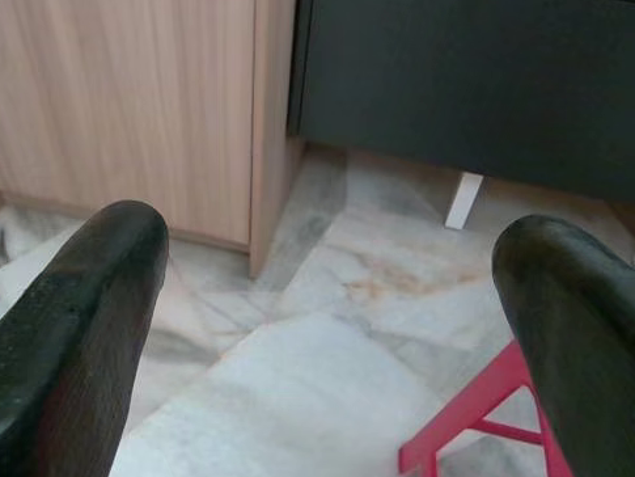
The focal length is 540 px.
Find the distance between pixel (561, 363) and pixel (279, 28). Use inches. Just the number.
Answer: 28.2
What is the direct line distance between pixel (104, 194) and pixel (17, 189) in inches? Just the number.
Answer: 7.3
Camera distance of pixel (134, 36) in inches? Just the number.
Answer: 26.9
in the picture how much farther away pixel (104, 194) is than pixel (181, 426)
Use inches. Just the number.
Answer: 4.7
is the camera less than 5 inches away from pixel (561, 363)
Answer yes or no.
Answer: Yes.
